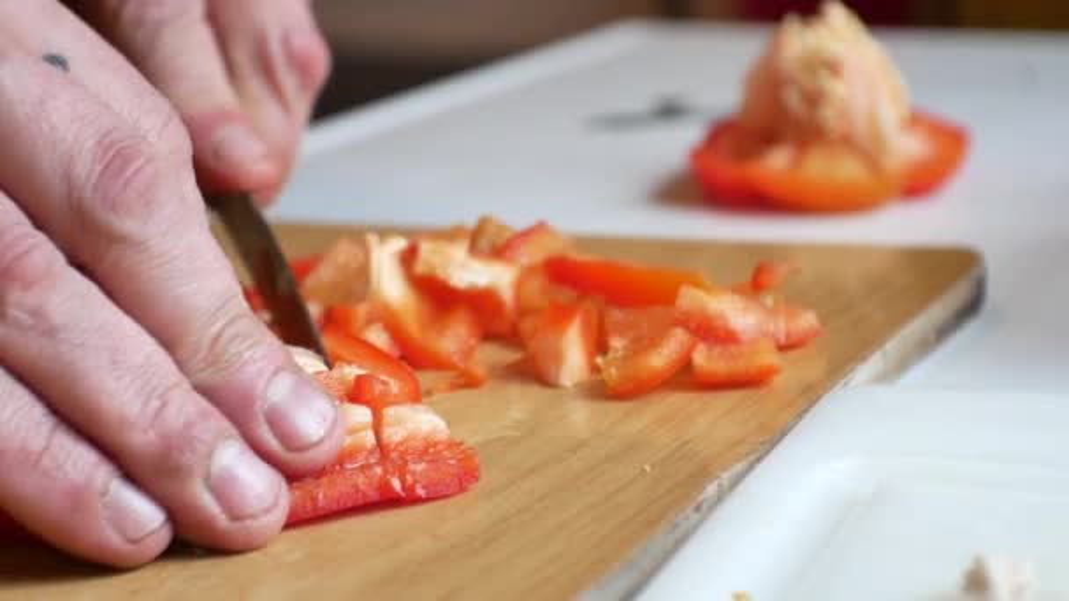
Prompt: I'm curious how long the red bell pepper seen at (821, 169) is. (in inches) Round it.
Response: approx. 3 in

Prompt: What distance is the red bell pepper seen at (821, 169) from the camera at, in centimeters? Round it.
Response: approx. 75 cm

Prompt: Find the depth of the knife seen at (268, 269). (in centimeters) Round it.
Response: approx. 62 cm

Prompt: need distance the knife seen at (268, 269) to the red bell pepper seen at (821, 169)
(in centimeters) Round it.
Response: approx. 19 cm

